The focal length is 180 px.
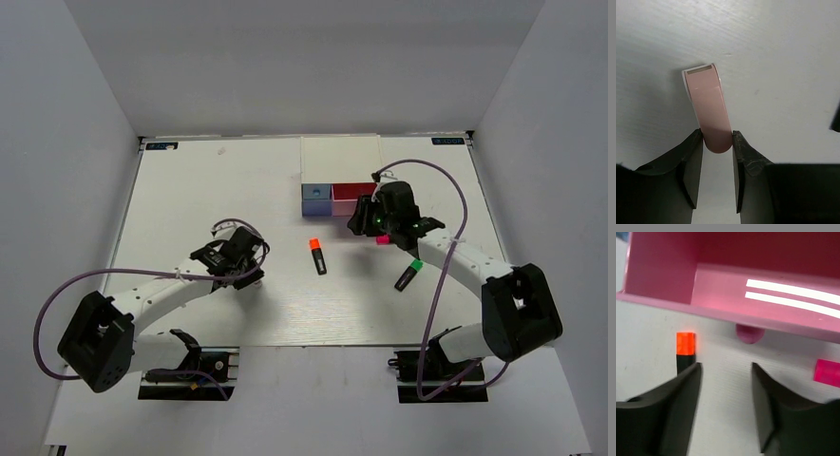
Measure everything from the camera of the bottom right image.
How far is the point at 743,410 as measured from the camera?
0.247 meters

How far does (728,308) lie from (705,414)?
0.574 ft

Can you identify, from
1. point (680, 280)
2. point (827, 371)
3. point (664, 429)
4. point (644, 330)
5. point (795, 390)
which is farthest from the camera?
point (644, 330)

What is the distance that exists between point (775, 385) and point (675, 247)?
0.127 meters

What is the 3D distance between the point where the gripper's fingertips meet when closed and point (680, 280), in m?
0.084

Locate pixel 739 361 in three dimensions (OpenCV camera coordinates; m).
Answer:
(0.016, 0.024, 0.248)

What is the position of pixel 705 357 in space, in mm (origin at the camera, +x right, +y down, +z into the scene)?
(-33, 20, 267)

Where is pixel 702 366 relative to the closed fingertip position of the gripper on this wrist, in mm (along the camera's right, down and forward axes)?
(-36, 14, 120)

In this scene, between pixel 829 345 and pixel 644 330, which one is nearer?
pixel 829 345

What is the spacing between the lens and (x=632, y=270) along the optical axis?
0.116m

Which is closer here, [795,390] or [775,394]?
[775,394]

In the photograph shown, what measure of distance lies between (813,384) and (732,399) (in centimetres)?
10.8

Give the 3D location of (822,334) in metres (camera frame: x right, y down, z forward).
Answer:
(0.038, -0.004, 0.072)

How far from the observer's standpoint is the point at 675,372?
11.33 inches

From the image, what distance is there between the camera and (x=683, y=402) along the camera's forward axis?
97 millimetres

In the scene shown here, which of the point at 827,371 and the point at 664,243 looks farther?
the point at 827,371

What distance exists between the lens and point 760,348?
0.777 ft

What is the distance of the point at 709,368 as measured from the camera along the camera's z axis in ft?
0.871

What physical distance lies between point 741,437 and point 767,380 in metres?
0.181

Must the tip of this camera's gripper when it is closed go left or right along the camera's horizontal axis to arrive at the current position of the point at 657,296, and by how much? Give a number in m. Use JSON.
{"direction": "left", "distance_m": 0.051}

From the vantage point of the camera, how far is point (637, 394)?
1.052 feet

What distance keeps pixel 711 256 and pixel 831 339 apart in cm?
13.4

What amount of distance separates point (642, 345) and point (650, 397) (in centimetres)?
25.9

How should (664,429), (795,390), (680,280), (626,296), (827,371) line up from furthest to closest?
(795,390), (827,371), (680,280), (626,296), (664,429)

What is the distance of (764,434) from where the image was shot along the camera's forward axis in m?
0.090

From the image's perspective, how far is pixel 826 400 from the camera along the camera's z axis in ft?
0.684

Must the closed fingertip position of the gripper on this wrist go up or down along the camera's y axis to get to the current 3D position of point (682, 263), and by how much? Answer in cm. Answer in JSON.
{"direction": "up", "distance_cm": 8.7}
